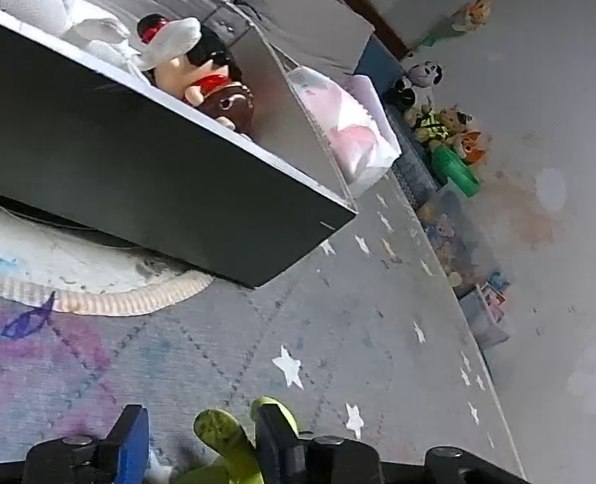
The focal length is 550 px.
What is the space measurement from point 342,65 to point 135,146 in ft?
6.964

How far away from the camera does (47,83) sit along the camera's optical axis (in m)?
0.147

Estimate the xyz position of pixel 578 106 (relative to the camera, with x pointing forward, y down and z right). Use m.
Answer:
(2.164, -0.619, 1.281)

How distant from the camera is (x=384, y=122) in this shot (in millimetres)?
532

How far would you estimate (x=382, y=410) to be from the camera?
344 mm

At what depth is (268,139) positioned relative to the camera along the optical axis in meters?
0.321

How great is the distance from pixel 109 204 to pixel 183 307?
0.061m

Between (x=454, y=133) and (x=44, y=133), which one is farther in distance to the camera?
(x=454, y=133)

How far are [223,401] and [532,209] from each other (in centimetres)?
223.3

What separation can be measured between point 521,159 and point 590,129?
362mm

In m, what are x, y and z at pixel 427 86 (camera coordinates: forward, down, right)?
(2.567, -0.769, 0.656)

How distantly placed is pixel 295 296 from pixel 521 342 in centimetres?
197.2

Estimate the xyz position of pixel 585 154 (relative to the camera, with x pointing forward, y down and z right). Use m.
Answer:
(2.091, -0.394, 1.255)

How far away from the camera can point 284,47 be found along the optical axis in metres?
2.000

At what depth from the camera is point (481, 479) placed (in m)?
0.089

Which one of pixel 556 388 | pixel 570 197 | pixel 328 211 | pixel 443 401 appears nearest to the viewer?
pixel 328 211

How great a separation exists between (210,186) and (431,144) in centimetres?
233.6

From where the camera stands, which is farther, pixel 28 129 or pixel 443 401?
pixel 443 401

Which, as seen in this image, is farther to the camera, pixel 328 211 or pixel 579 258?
pixel 579 258

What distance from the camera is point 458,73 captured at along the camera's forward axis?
2585mm

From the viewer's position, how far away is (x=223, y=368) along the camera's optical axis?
0.235 meters

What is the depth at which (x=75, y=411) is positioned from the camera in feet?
0.524

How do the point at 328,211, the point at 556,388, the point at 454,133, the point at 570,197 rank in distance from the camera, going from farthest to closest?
1. the point at 454,133
2. the point at 570,197
3. the point at 556,388
4. the point at 328,211
